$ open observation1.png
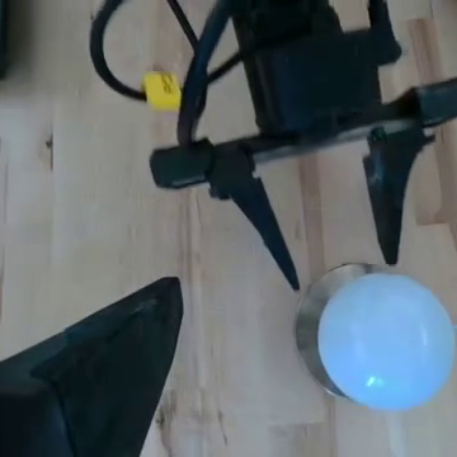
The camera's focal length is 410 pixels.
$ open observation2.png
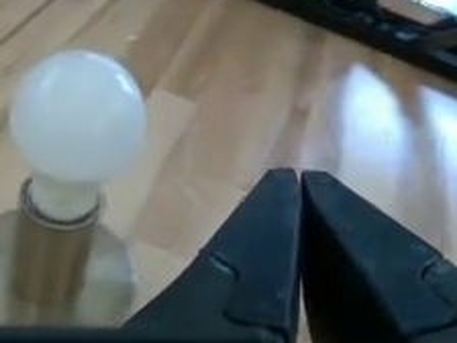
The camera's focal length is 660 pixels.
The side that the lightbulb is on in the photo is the left.
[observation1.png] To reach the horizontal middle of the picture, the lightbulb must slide left.
